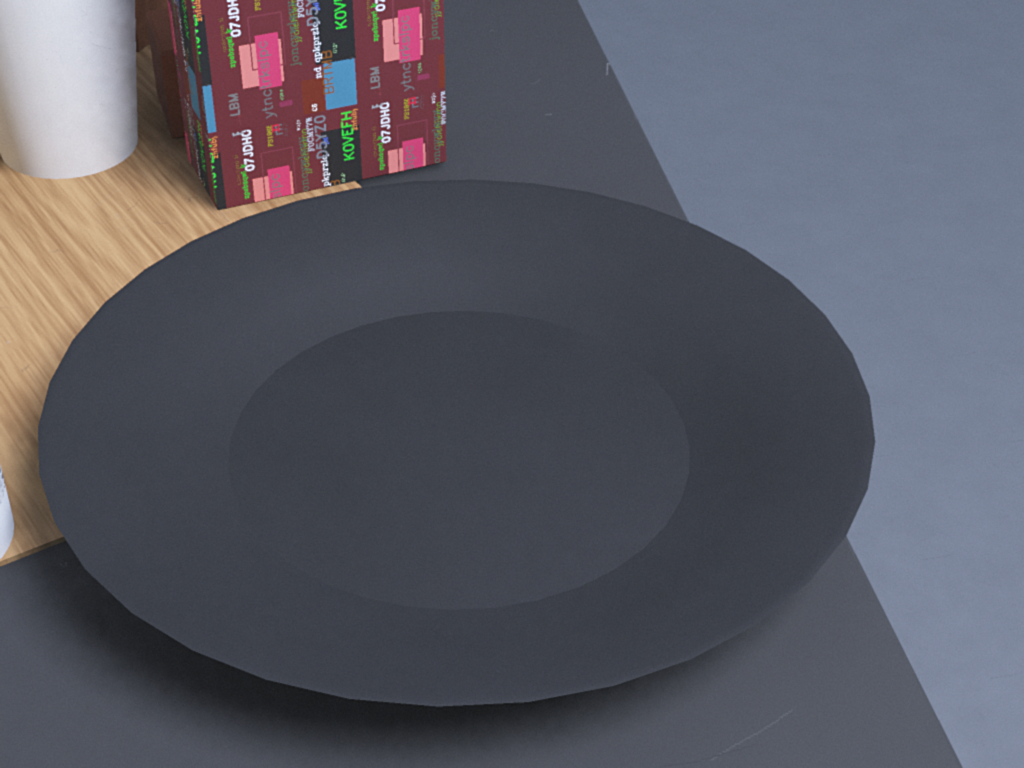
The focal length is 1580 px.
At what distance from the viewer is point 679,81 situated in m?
2.645

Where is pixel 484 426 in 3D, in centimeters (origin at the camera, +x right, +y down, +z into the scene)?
(-0.8, 1.3, 48.6)

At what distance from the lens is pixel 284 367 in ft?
1.670

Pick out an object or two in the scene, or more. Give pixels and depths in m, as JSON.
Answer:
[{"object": "plate", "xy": [456, 442], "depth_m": 0.480}]

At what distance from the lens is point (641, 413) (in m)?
0.492

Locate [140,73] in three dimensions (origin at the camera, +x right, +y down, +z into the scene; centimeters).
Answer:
(-16.0, -13.4, 67.9)

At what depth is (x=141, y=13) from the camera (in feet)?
2.259

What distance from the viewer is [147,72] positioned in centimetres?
68.0

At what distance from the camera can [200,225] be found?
1.914 ft

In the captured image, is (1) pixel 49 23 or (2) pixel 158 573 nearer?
(2) pixel 158 573

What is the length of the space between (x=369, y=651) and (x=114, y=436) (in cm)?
11.4

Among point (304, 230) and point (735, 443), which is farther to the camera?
point (304, 230)

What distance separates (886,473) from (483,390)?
1.435 meters

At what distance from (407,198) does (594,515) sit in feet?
0.515

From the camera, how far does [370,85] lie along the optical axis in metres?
0.587

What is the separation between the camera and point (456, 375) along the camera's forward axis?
1.662 ft

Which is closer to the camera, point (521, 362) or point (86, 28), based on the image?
point (521, 362)

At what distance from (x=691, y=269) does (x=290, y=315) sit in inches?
5.30
